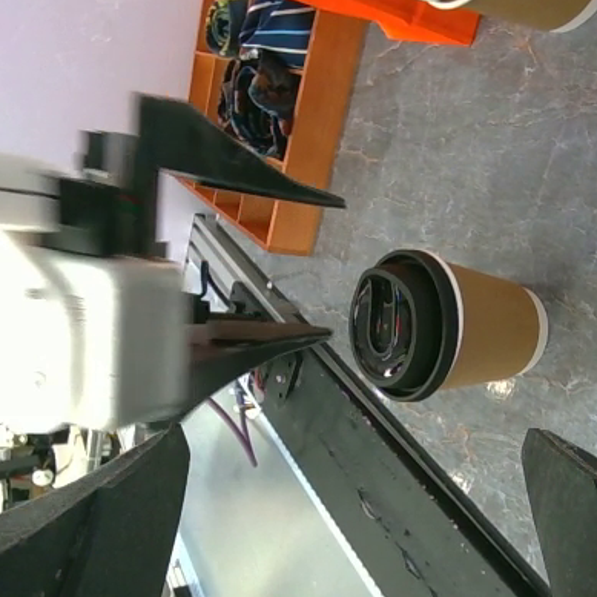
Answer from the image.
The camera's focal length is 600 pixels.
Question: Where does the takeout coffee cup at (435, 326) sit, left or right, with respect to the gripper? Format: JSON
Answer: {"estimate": "right"}

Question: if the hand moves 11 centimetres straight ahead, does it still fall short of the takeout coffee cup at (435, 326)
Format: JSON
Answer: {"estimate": true}

